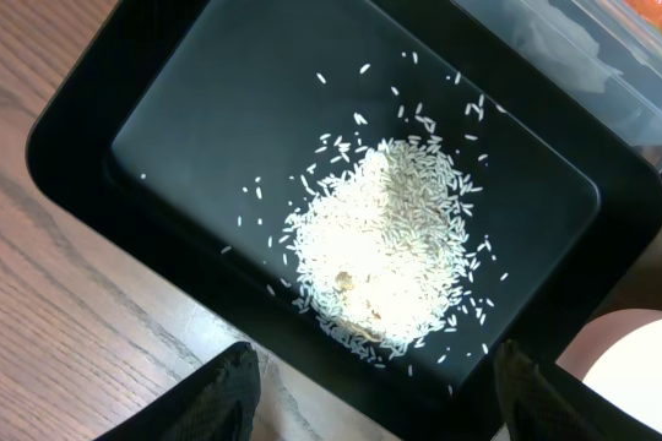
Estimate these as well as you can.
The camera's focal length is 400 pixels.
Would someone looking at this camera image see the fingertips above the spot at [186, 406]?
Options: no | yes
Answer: yes
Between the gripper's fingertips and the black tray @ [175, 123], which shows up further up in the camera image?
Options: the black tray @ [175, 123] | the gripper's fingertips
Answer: the black tray @ [175, 123]
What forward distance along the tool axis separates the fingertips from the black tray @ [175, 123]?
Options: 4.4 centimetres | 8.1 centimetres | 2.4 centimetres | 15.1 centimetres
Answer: 15.1 centimetres
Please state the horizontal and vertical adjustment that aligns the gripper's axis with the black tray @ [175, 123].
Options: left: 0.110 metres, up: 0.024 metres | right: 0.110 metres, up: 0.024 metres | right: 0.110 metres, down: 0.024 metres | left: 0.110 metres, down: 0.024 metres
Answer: left: 0.110 metres, up: 0.024 metres
